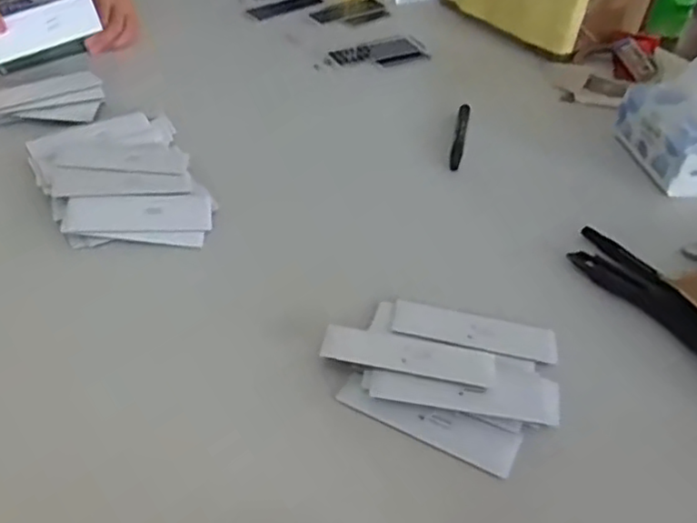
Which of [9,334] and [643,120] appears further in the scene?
[643,120]

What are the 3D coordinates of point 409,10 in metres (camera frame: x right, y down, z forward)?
(0.086, -0.373, 1.060)

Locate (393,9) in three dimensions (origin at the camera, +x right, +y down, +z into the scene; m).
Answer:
(0.063, -0.384, 1.082)

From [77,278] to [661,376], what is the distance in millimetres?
588

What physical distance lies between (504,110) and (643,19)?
1.022 ft

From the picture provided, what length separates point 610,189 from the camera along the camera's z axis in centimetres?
75.3

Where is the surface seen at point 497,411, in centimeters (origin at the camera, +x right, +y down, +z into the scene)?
(11.1, 11.5, 50.5)

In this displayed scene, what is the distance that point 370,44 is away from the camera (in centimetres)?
97.5

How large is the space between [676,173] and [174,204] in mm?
524

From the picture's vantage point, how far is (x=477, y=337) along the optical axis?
1.883ft

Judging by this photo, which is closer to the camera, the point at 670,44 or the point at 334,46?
the point at 334,46

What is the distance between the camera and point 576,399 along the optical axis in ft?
1.72

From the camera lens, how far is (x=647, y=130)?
2.567 feet

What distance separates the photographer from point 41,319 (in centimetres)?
70.3

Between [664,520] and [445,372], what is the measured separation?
7.07 inches

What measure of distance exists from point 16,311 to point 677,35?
986 millimetres

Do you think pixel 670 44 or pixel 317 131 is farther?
pixel 670 44

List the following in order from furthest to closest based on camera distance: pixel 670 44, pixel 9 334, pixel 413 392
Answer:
pixel 670 44
pixel 9 334
pixel 413 392

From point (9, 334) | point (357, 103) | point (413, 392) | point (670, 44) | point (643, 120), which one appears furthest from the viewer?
point (670, 44)

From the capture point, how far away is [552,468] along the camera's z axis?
48.5cm

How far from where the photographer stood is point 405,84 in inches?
35.18

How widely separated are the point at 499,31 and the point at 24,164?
697 mm

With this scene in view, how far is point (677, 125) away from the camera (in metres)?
0.75
